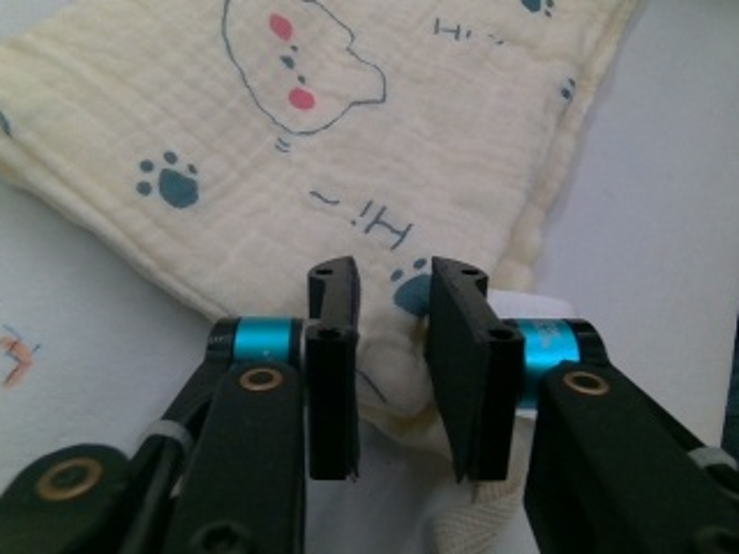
Which is closer to the camera if you compare point column 79, row 31 and point column 606, row 234? Answer in a sentence. -> It looks like point column 79, row 31 is nearer.
How far is point column 33, row 45 from me, looking through this camera? Tell me briefly. -> 9.8 cm or so.
Is it point column 587, row 45 or point column 68, row 141 that's closer to the camera? Tell me briefly. -> Going with point column 68, row 141.
Give the depth of point column 93, row 125 relative to the camera. Answer in a sentence. -> It's about 9.8 cm away.
What is the depth value of point column 398, row 518? Answer in a sentence. -> The camera is 10.4 cm from point column 398, row 518.
